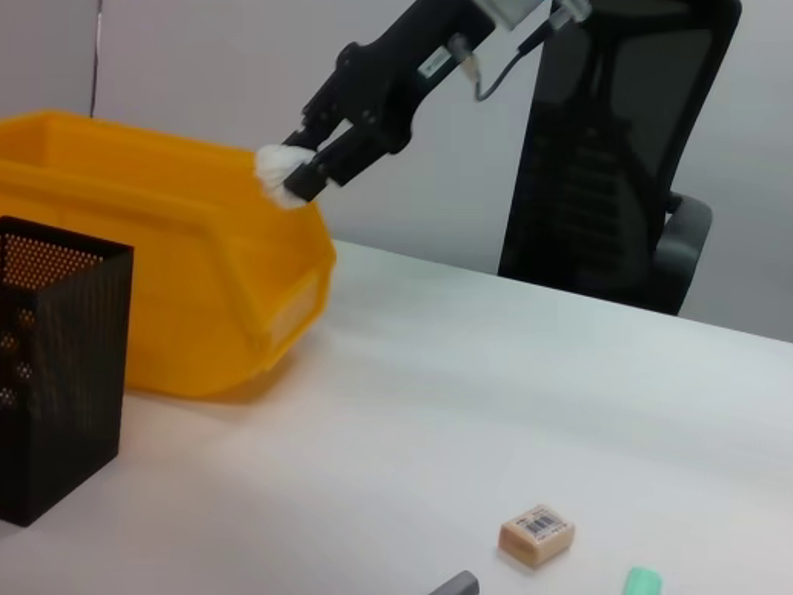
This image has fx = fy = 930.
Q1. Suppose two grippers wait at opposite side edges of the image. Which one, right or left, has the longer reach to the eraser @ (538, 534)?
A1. Left

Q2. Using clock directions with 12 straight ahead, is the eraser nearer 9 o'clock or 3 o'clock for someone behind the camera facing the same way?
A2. 3 o'clock

